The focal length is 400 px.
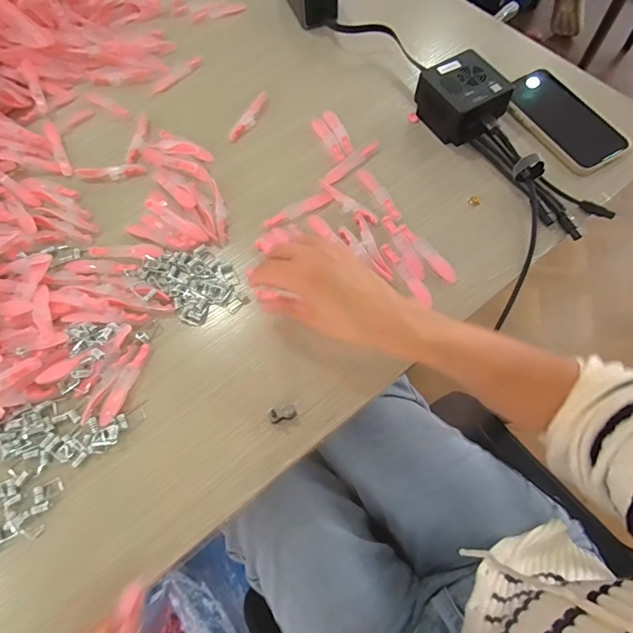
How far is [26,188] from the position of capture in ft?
1.49

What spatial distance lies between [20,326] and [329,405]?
30.6 centimetres

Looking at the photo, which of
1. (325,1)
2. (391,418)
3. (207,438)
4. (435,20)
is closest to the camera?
(207,438)

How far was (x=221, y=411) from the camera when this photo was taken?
36.0 centimetres

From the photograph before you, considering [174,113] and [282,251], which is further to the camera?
[174,113]

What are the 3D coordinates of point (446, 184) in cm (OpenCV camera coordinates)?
(14.3, -14.5, 44.3)

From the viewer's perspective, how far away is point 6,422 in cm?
35.6

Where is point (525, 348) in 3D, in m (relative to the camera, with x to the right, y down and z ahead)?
(0.171, 0.026, 0.329)

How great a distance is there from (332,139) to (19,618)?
20.93 inches

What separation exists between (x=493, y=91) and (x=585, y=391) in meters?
0.32

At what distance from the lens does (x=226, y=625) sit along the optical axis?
577 millimetres

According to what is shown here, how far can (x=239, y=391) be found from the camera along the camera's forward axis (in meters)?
0.37

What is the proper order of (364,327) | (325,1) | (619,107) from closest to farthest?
(364,327), (619,107), (325,1)

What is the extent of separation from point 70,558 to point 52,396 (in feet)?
0.44

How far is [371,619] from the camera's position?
0.40 metres

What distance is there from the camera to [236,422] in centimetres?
35.5

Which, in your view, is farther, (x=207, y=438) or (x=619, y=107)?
(x=619, y=107)

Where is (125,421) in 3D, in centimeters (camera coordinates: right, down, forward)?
(-16.9, 9.3, 35.7)

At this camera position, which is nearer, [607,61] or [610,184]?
[610,184]

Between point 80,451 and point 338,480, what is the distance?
0.25m

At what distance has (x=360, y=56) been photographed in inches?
20.76

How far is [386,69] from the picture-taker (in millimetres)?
511

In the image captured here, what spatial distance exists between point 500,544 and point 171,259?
0.45 meters
